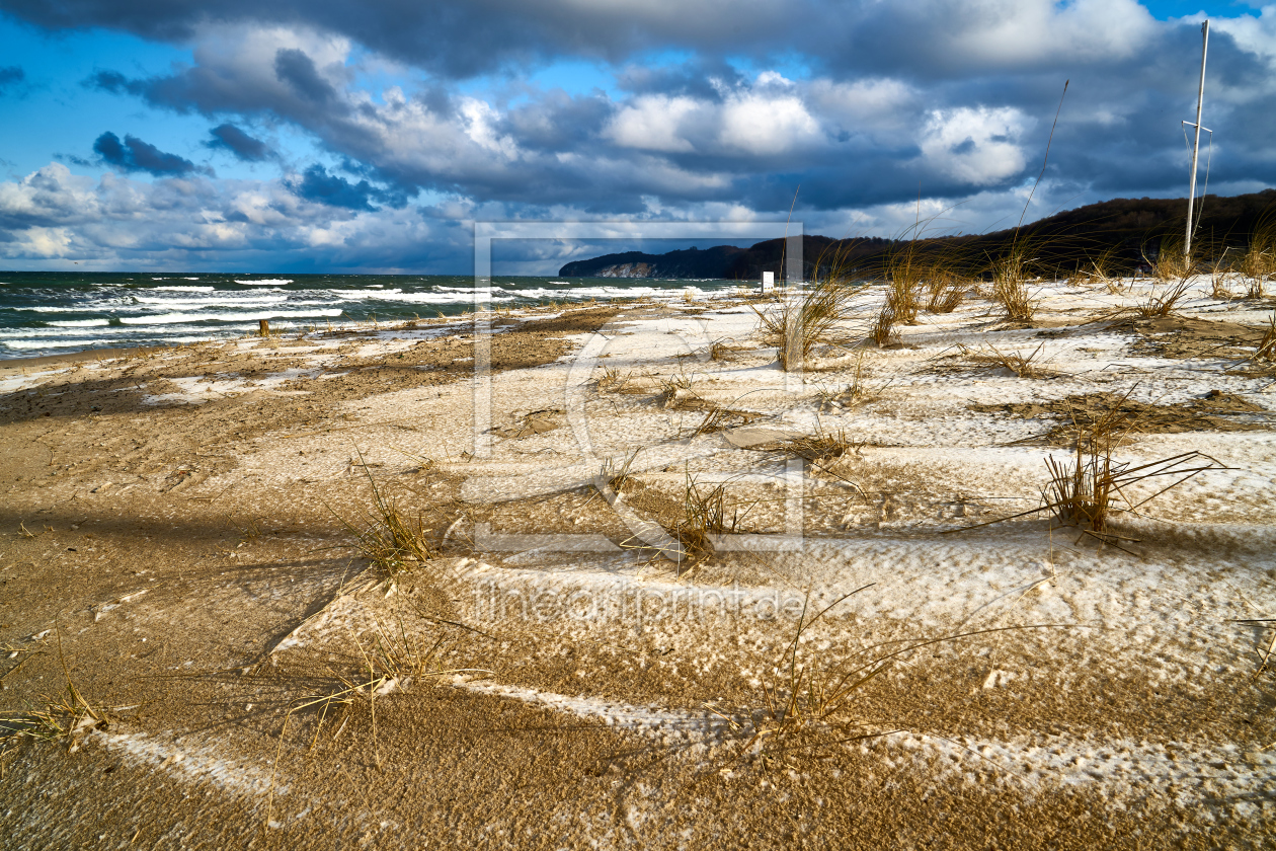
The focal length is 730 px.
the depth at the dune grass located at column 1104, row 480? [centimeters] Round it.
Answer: 180 cm
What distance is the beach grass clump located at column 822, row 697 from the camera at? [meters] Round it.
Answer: 1.59 m
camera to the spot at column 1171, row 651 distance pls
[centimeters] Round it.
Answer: 159 cm
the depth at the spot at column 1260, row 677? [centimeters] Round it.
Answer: 153 cm
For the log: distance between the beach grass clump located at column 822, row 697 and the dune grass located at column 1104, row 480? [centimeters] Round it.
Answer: 89 cm
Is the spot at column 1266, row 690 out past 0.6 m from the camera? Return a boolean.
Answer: true
